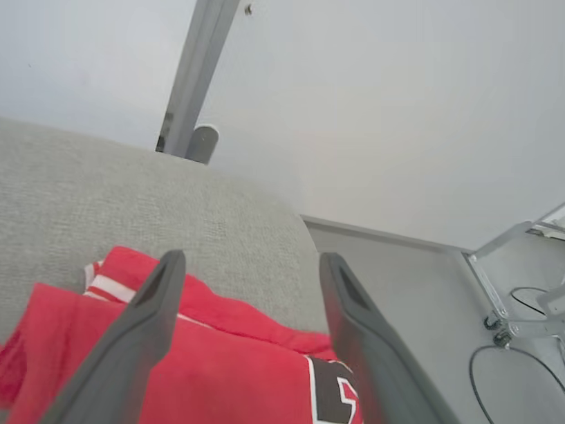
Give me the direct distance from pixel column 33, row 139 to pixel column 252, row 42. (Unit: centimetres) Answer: 32.7 cm
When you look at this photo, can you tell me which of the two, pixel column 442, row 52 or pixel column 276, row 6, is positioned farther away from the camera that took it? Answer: pixel column 442, row 52
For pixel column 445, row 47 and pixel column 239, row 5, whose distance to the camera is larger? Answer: pixel column 445, row 47
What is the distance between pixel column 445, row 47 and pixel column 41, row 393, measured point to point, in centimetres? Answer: 67.4 cm
